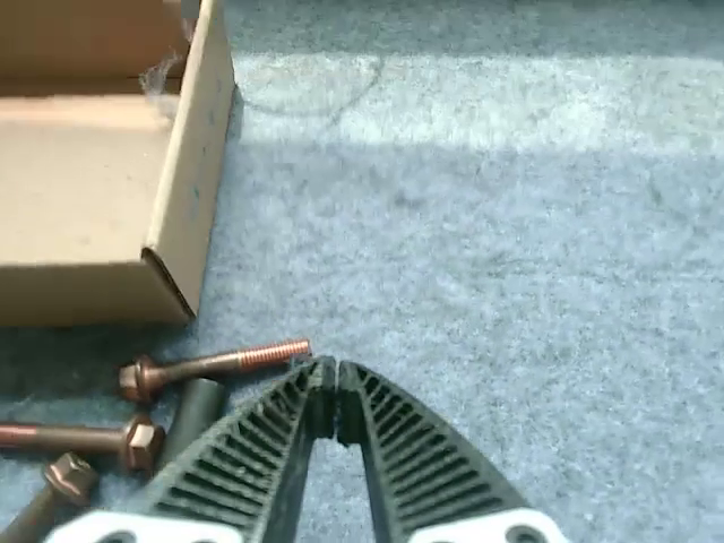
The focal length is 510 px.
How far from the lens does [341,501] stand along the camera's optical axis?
189mm

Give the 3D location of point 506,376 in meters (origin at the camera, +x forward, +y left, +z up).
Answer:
(0.212, -0.055, -0.043)

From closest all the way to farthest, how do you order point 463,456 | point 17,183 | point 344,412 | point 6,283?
point 463,456 < point 344,412 < point 6,283 < point 17,183

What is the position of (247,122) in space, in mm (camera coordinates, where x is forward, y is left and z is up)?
(277, 69, 81)

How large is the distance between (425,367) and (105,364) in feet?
0.436

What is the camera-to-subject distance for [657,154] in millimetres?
271

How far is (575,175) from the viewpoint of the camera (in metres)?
0.263

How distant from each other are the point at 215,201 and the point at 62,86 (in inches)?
4.87

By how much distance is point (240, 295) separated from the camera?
228mm

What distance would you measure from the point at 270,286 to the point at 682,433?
18.0cm

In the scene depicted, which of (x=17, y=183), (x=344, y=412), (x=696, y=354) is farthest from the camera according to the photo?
(x=17, y=183)

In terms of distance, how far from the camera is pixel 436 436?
0.320 feet

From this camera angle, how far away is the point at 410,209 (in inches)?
9.89

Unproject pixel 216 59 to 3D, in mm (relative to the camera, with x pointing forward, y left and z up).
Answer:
(243, 75, 101)

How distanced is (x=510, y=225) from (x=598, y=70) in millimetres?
129

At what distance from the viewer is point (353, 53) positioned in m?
0.305

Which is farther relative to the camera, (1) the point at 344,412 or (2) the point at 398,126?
(2) the point at 398,126

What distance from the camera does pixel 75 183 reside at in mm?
252

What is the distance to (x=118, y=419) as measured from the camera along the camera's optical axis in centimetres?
20.2

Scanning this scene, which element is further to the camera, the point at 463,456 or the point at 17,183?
the point at 17,183

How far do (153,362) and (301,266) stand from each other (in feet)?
0.242

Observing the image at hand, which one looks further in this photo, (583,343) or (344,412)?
(583,343)

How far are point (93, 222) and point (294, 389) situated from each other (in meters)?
0.181
